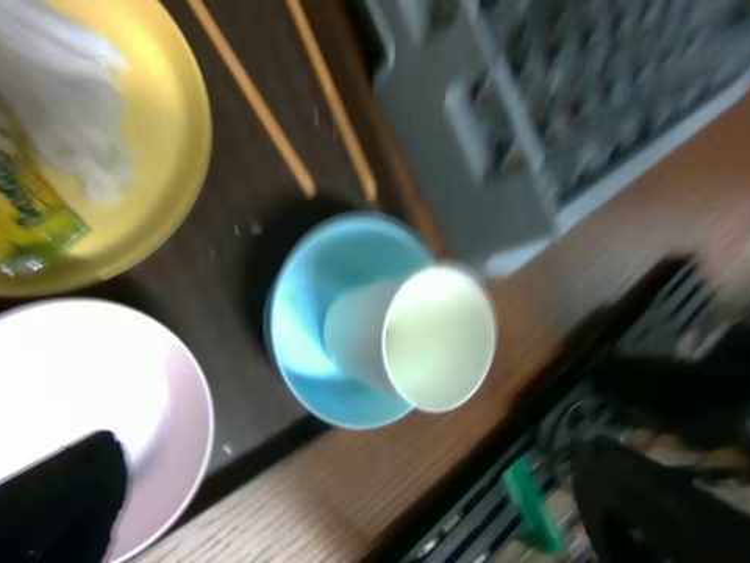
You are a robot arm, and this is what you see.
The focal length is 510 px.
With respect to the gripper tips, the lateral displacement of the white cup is 3.8 centimeters right.
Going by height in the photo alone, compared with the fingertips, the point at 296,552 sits lower.
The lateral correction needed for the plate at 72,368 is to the left.
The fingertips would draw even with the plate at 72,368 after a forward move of 13.7 centimeters.
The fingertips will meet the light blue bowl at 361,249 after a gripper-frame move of 0.8 centimeters right, 5.1 centimeters down and 22.9 centimeters forward.
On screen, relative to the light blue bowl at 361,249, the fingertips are lower.
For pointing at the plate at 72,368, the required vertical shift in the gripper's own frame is down.
